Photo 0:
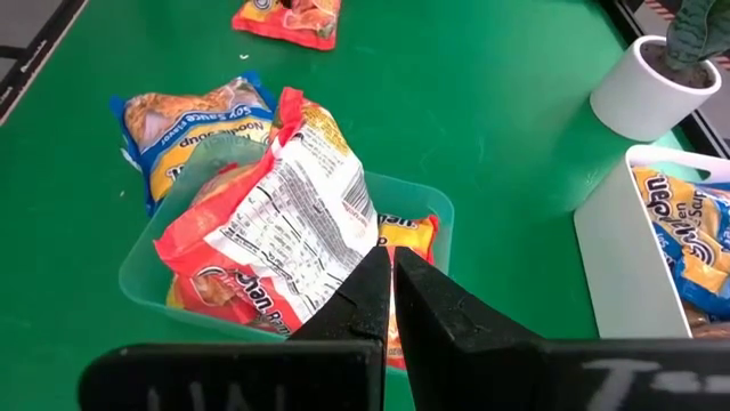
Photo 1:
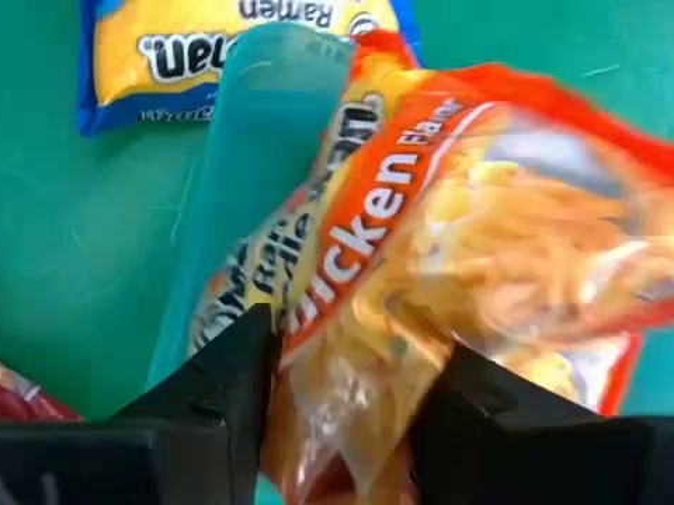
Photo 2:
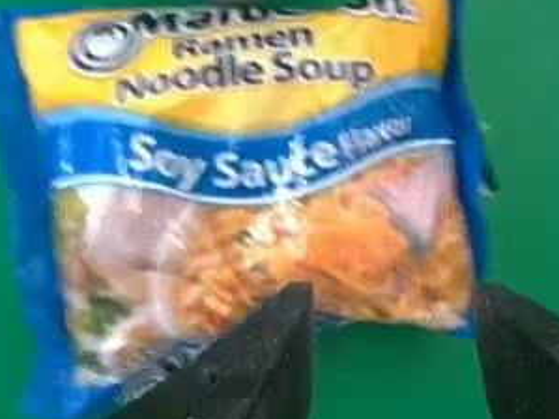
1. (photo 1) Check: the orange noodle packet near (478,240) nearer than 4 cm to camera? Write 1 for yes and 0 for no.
0
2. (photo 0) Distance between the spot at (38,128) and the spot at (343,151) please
31 cm
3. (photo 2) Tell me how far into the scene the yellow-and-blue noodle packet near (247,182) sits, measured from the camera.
16 cm
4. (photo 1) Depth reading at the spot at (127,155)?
17 cm
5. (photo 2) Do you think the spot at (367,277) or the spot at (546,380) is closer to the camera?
The spot at (546,380)
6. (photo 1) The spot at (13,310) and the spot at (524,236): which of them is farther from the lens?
The spot at (13,310)
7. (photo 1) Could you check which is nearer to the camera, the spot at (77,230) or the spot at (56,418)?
The spot at (56,418)
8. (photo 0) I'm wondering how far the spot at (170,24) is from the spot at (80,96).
14 cm
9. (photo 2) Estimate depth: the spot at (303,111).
16 cm
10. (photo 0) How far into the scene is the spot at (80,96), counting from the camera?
35 cm
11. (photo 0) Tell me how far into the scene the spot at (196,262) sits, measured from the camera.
16 cm
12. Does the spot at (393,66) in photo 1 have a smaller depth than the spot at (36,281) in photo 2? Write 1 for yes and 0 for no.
1
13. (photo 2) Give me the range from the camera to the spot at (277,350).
8 cm
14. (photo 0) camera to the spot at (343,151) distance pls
20 cm
